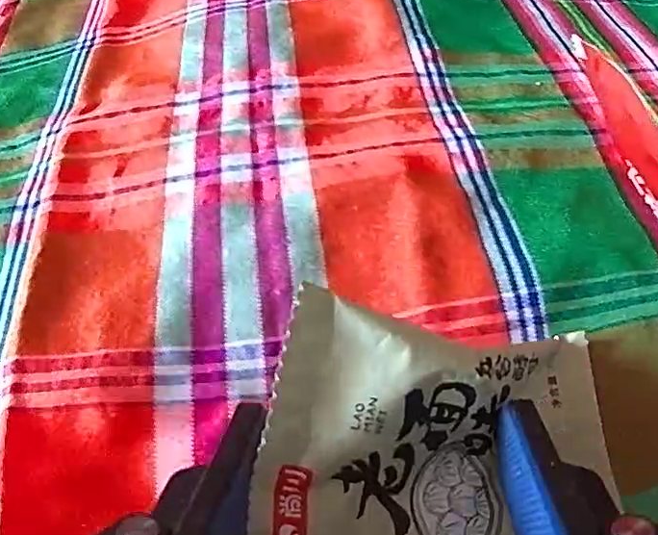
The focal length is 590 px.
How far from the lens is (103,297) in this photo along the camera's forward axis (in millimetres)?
146

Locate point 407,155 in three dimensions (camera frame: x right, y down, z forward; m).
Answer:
(0.023, -0.033, 0.171)

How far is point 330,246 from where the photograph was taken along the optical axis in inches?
5.98

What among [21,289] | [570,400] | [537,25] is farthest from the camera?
[537,25]

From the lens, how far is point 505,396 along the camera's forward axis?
0.114 metres

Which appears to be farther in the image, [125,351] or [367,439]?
[125,351]

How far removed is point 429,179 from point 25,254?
119 millimetres

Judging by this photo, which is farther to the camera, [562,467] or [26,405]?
[26,405]

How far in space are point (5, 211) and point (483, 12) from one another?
196 millimetres

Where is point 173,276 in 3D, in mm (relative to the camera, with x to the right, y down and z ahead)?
(-40, 2, 149)

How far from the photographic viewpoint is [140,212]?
0.535 ft

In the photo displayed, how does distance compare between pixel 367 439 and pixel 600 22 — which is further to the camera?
pixel 600 22

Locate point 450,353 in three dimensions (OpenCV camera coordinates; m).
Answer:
(0.023, 0.017, 0.111)

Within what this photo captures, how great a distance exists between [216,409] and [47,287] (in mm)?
62

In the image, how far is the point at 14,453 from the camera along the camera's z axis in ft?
0.393

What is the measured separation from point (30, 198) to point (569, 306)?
161 millimetres

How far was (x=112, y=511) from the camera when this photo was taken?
4.45 inches

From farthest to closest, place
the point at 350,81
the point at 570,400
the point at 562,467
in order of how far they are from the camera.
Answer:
the point at 350,81, the point at 570,400, the point at 562,467

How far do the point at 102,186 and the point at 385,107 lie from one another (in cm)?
9.2

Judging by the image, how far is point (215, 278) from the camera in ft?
0.485

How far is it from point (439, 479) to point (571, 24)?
20.3 centimetres

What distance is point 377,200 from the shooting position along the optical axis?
0.523 ft

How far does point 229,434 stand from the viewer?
103 millimetres
